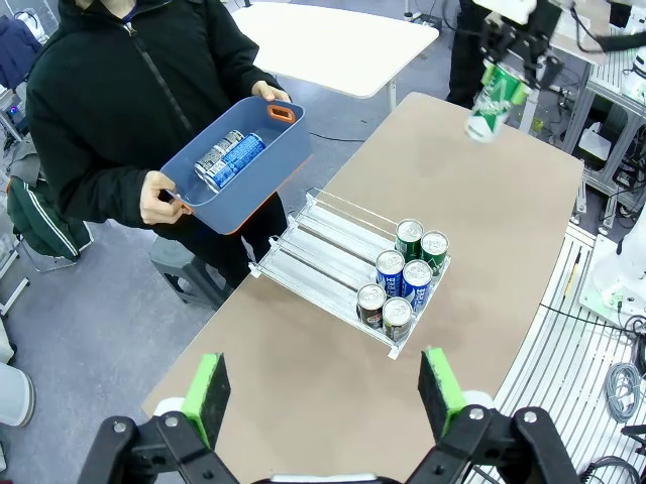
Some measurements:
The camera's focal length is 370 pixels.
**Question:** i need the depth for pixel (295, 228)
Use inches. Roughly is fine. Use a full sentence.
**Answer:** Along the camera's viewing axis, pixel (295, 228) is 34in out.

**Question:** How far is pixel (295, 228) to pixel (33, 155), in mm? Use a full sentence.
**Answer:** Going straight from pixel (295, 228) to pixel (33, 155) covers 1776mm.

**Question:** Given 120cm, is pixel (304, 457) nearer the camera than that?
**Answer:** yes

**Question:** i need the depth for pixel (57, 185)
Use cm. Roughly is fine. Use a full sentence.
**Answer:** Pixel (57, 185) appears at a camera distance of 61cm.

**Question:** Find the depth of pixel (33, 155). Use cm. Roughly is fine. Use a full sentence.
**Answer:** The estimated depth of pixel (33, 155) from the camera is 154cm.

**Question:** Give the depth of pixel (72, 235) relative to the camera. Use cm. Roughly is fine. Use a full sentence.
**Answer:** From the viewpoint of this photo, pixel (72, 235) is 194cm away.

